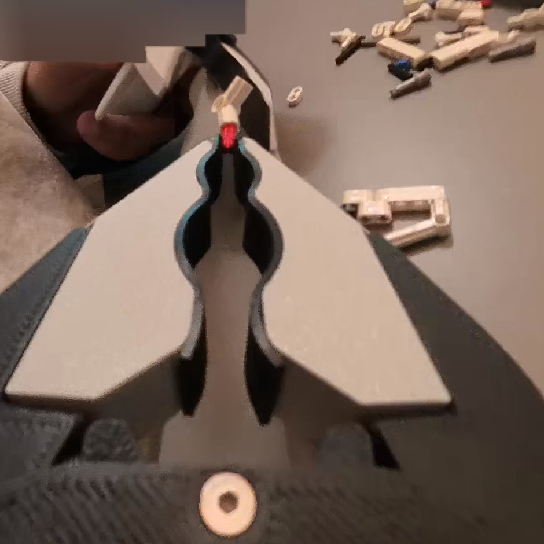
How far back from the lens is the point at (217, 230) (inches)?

9.8 in.

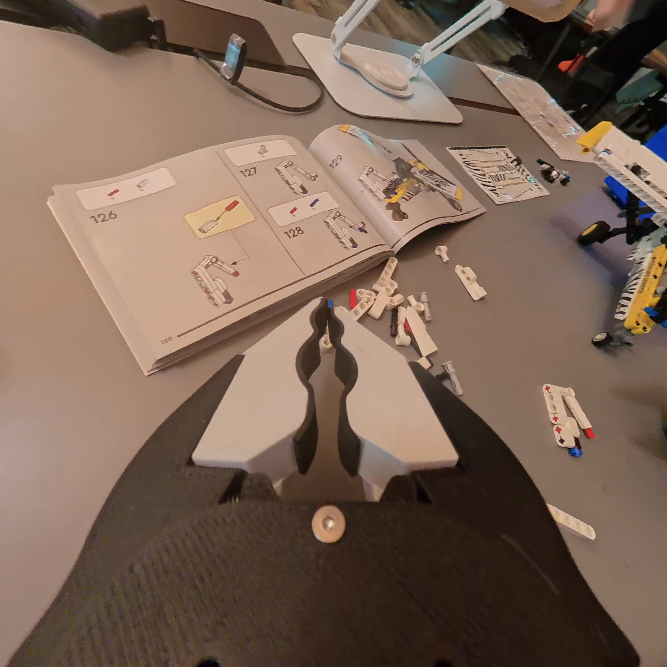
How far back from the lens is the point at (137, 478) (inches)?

2.4 in.

